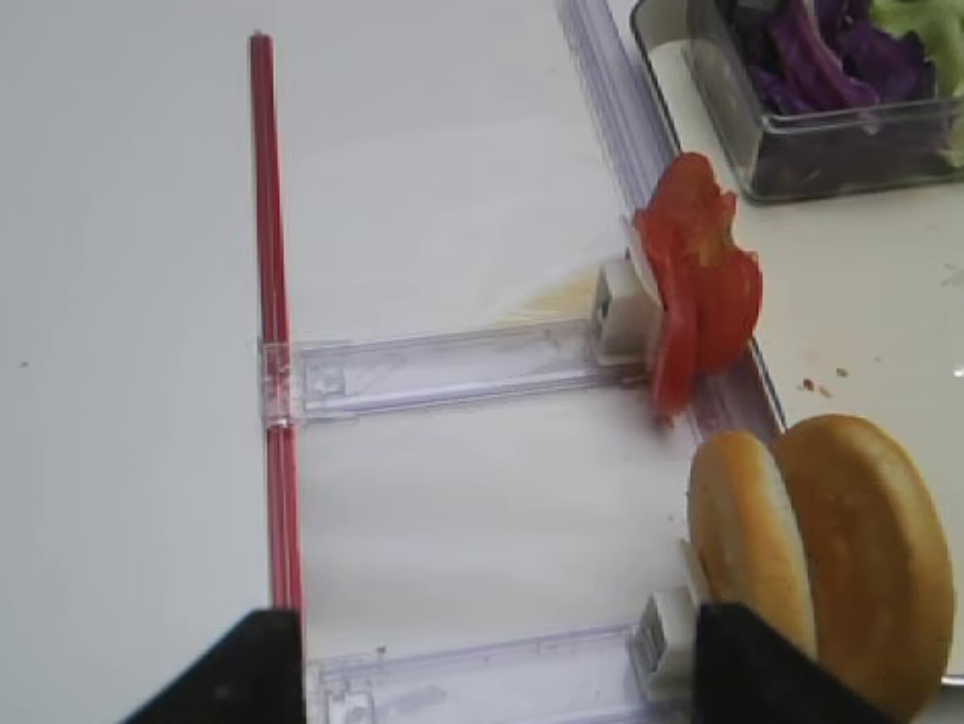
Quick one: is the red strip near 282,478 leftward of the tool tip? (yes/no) yes
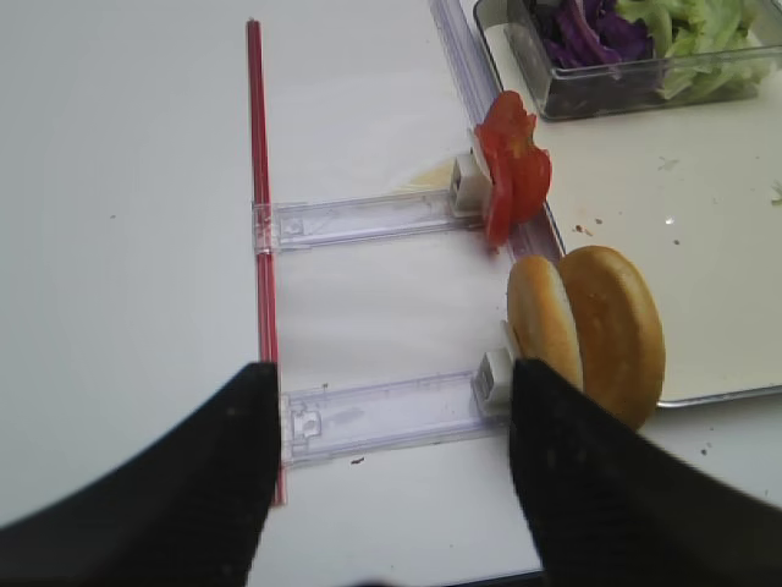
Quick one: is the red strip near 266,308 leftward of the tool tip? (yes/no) yes
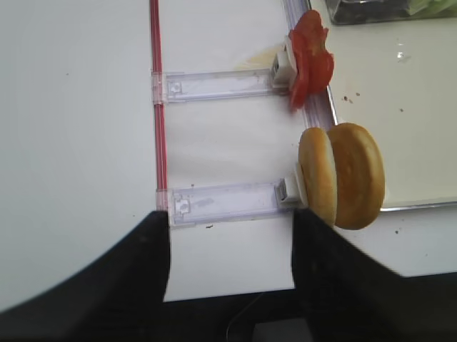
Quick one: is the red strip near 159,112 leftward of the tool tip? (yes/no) yes
